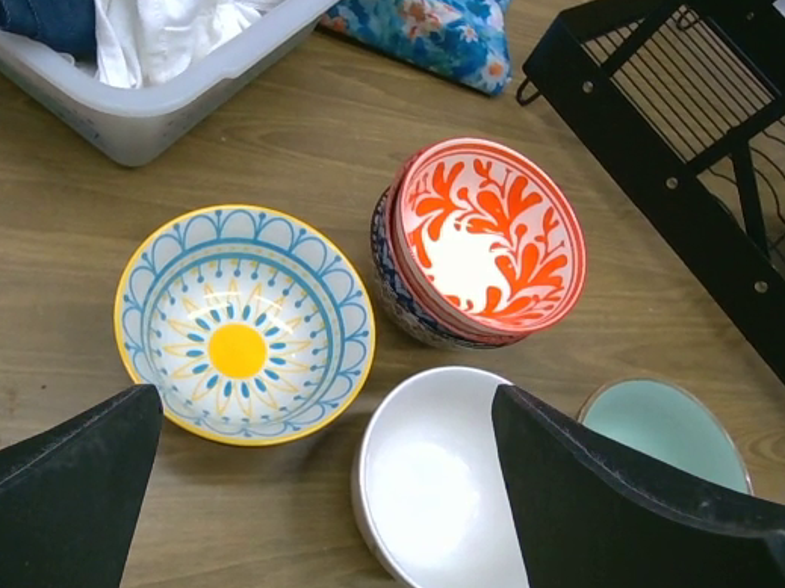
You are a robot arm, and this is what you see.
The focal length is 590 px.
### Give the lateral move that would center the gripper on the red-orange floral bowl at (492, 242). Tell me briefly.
Something like 3.7 inches to the right.

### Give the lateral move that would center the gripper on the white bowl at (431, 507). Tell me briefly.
Something like 2.0 inches to the right.

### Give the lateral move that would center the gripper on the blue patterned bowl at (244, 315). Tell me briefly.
Something like 2.0 inches to the left.

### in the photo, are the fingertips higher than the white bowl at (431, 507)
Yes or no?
Yes.

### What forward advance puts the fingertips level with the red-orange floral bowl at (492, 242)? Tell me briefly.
7.5 inches or so.

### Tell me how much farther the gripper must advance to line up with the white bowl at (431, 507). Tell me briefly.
2.0 inches forward.

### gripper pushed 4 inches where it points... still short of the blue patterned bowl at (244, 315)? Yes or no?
Yes

